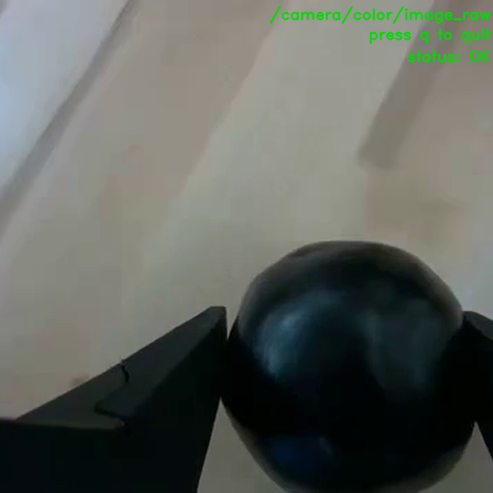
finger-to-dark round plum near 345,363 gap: 2.9 centimetres
